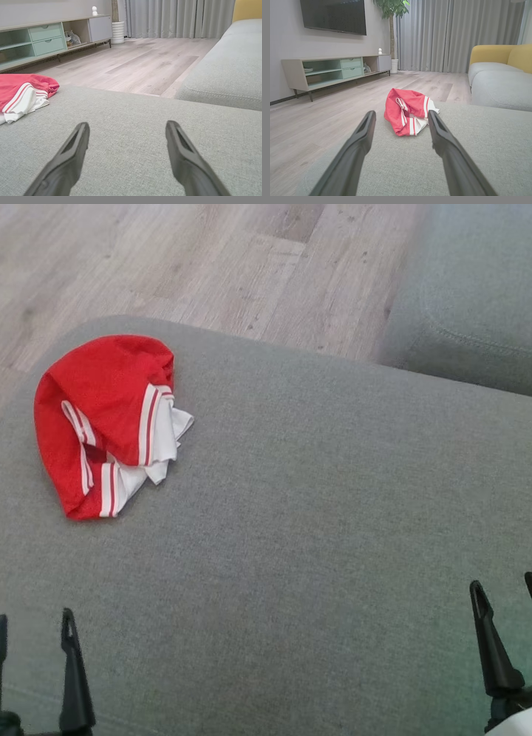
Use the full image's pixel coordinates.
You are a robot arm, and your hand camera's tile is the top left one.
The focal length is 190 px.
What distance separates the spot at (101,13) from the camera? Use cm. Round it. Somewhere near 340 cm.
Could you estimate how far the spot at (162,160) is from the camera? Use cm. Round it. Estimated at 25 cm.
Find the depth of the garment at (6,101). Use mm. Close to 395 mm.
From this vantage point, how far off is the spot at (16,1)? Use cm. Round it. Estimated at 216 cm.
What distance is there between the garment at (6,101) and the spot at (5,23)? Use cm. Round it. About 219 cm.
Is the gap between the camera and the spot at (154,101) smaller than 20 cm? nope
